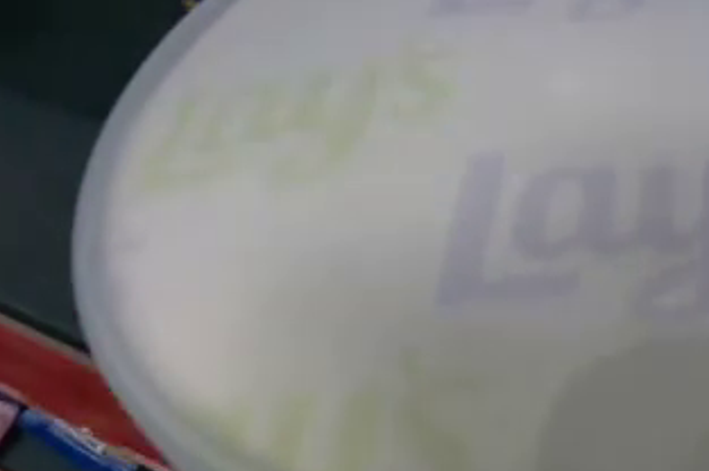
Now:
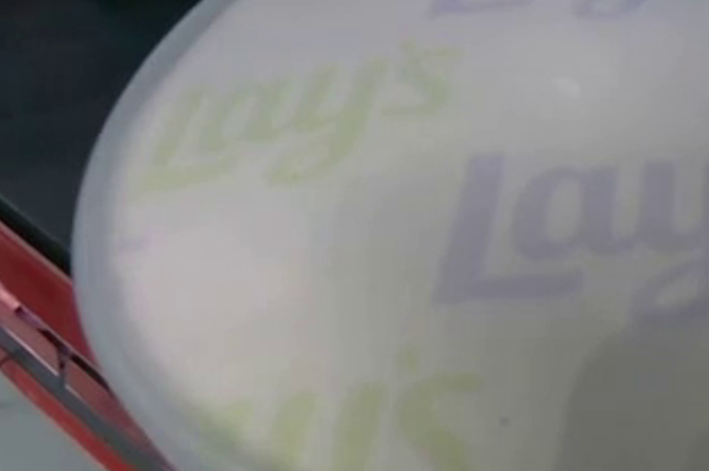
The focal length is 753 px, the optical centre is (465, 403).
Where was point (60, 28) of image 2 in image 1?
out of view
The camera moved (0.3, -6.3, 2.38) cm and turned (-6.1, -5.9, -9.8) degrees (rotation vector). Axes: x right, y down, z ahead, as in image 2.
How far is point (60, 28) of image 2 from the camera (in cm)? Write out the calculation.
Match in image 1: out of view, so can't triangulate
Depth by eye ≈ 47.0 cm
